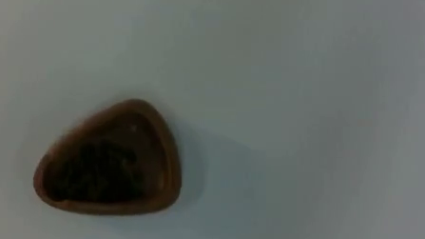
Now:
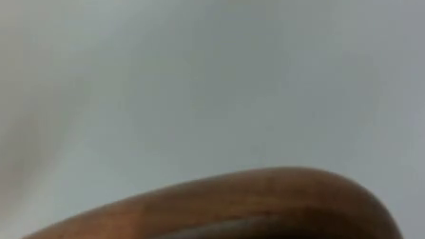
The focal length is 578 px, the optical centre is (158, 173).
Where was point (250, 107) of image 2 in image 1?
[53, 81]
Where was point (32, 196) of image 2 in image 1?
out of view
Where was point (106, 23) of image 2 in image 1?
out of view
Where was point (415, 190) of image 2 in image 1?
[215, 114]
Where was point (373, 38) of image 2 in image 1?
out of view
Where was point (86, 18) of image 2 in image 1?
out of view
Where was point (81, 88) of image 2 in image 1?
out of view
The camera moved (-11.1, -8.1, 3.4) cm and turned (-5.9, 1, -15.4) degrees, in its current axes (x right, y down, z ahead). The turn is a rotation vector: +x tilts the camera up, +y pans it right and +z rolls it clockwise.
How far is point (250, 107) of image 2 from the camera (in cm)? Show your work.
Match in image 1: (53, 81)
Lens distortion: small
Without the rotation = (53, 81) rotated by (5.9, -1, 15.4) degrees = (77, -8)
Parallax in x = 77 - 250 = -173 px
Pixels from centre = 77 - 158 = -81 px
Depth = (focal length * move right - pixels from centre * move ahead) / parallax = (578 * (-11.1) - (-81) * 3.4) / (-173) = (-6415.8 - (-275.4)) / (-173) = -6140.4 / (-173) = 35.5 cm
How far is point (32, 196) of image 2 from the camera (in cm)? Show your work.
Match in image 1: out of view, so can't triangulate
Estimated depth ~ 34.8 cm
